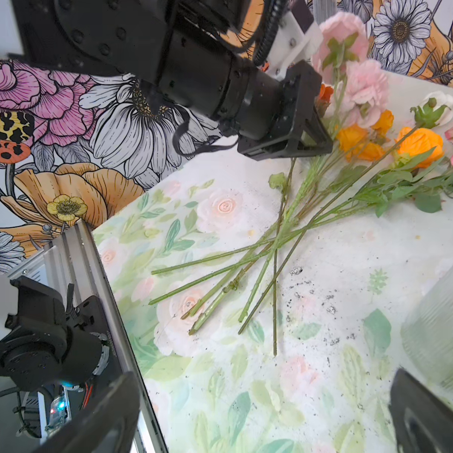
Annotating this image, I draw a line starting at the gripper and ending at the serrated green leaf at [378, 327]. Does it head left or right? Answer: right
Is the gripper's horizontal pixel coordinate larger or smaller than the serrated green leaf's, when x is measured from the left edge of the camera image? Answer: smaller
